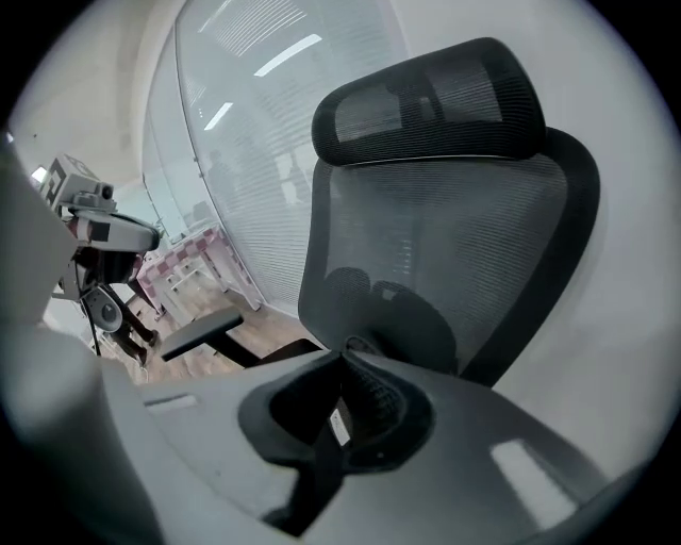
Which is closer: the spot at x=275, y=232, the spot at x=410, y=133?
The spot at x=410, y=133.
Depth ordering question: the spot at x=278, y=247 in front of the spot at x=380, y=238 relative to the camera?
No.
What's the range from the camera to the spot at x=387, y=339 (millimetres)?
Approx. 274 mm.
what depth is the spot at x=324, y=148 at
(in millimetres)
Approx. 282 mm.
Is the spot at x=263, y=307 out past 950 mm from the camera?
Yes.
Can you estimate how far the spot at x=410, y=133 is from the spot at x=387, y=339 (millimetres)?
Approx. 344 mm.
